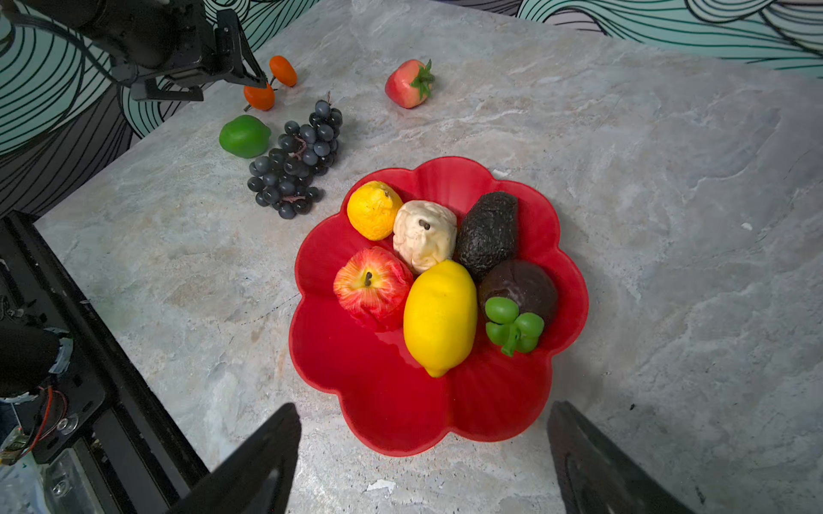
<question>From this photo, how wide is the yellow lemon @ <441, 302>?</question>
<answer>I'd estimate 5.8 centimeters.</answer>
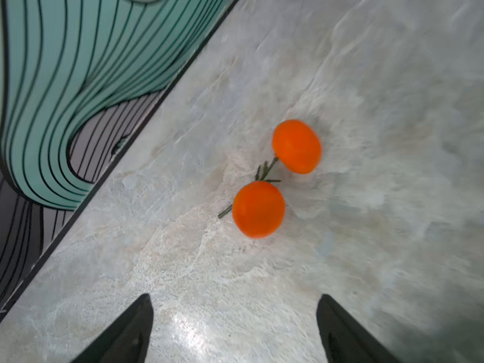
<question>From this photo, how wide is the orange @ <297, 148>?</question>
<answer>I'd estimate 4.5 centimeters.</answer>
